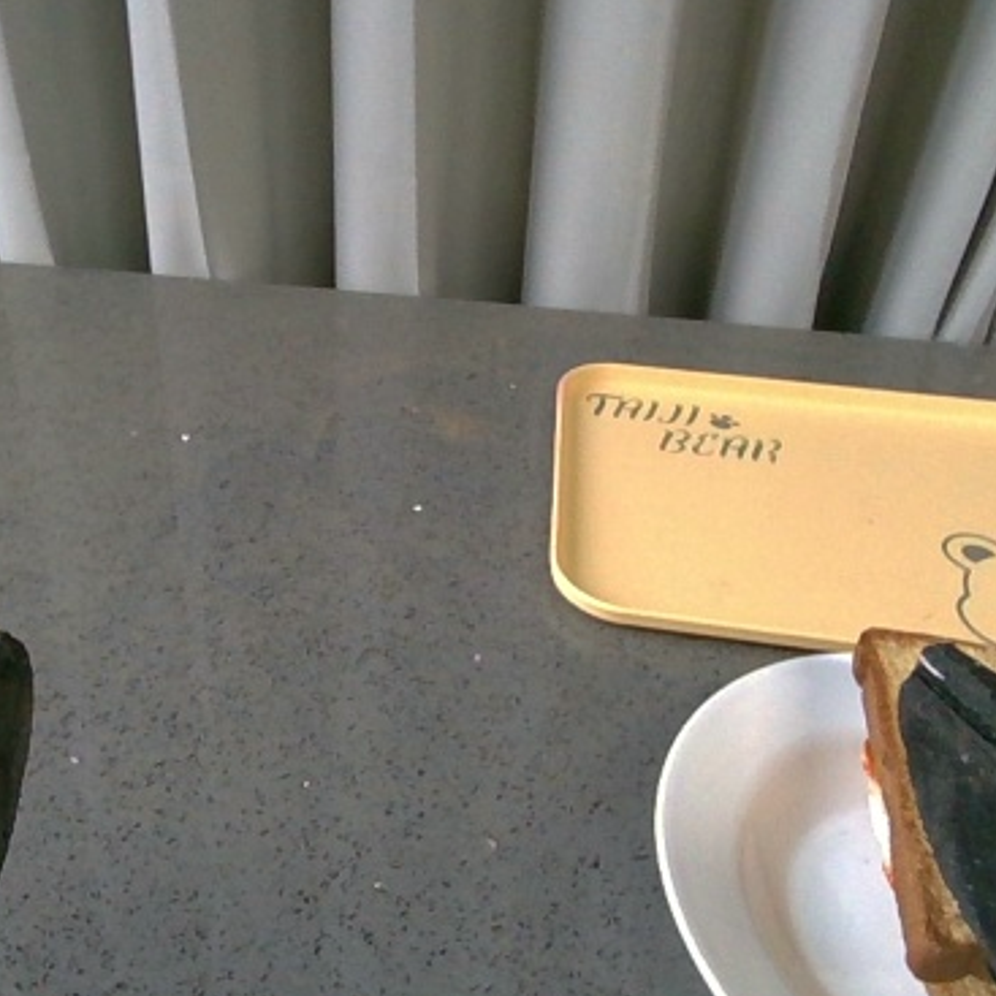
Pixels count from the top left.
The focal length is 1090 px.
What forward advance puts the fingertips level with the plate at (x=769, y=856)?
16.6 cm
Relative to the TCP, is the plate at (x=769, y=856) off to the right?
Yep
